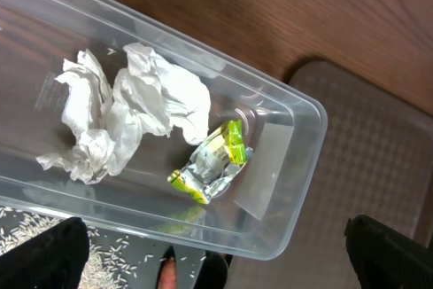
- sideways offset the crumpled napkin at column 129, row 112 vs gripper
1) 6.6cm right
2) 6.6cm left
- 2
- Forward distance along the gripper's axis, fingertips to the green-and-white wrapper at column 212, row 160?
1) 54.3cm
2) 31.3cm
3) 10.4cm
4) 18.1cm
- 4
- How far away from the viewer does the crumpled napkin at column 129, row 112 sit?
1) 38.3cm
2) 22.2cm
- 2
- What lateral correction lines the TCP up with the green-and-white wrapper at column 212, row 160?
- 0.3cm left
